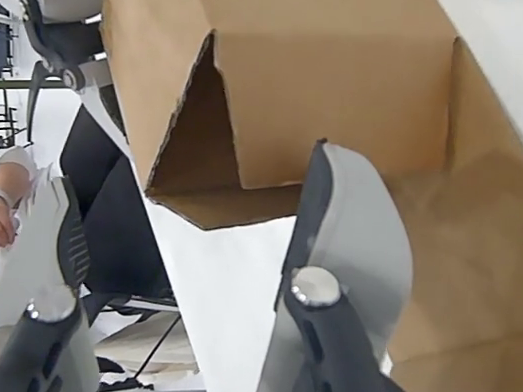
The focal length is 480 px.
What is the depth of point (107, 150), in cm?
79.6
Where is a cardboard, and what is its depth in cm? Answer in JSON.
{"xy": [271, 20], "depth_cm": 11.2}
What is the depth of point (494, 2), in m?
0.121
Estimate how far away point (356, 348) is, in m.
0.073
